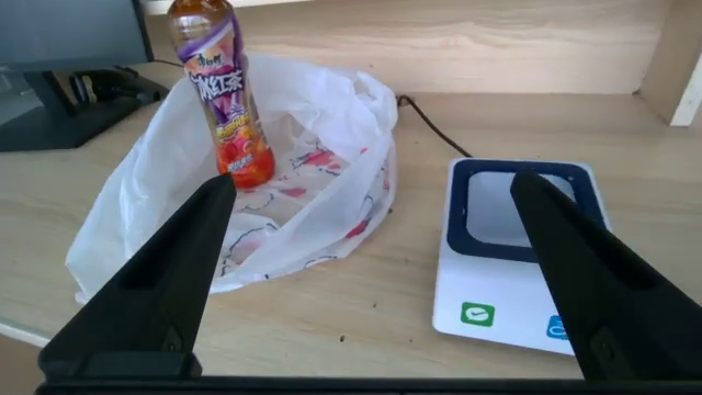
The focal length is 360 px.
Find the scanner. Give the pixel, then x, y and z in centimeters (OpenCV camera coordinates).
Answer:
[516, 252], at (9.7, 3.0, 21.0)

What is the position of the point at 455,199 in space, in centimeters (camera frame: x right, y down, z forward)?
(7.3, -0.1, 25.0)

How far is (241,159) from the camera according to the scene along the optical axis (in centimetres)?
40.1

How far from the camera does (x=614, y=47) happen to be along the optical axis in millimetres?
481

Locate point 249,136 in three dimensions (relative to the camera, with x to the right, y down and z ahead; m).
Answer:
(-0.108, -0.069, 0.393)

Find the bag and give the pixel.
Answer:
[318,209]

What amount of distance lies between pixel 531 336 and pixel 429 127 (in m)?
0.33

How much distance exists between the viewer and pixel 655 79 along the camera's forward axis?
456 millimetres

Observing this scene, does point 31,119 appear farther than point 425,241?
Yes

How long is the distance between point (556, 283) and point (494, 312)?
128 mm

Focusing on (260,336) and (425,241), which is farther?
(425,241)

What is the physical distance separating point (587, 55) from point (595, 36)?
0.02 meters

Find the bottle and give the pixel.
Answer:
(224, 104)

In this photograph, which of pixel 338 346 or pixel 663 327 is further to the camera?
pixel 338 346

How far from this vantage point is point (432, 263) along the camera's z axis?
29.5cm

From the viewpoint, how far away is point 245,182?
0.42 metres

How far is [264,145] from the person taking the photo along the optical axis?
16.37 inches

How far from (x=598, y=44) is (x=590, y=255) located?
21.11 inches

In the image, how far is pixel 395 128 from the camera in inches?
19.74

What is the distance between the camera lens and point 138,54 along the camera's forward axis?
1.854ft
